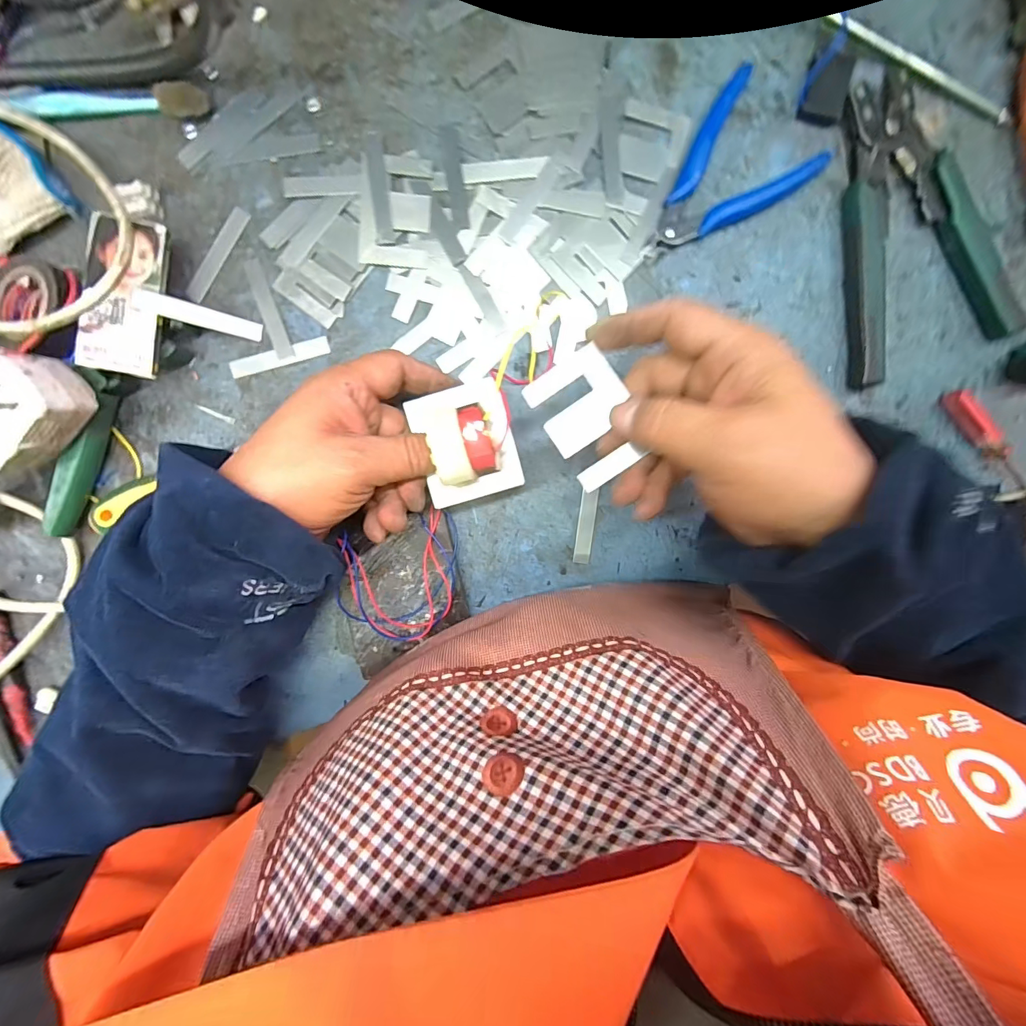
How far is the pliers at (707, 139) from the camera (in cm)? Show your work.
Edges: (751, 64), (655, 245)
Real size across the line of sight: about 13.2 cm
Apparent size = sqrt((751 - 655)^2 + (245 - 64)^2) = 205 px
Focal length: about 450 px
Distance from the camera = focal length * real size / apparent size = 450 * 13.2 / 205 = 29.0 cm
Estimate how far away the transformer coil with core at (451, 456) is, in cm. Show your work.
Edges: (449, 388), (483, 498)
Real size across the line of sight: about 6.8 cm
Apparent size = sqrt((483 - 449)^2 + (498 - 388)^2) = 115 px
Distance from the camera = focal length * real size / apparent size = 450 * 6.8 / 115 = 26.6 cm
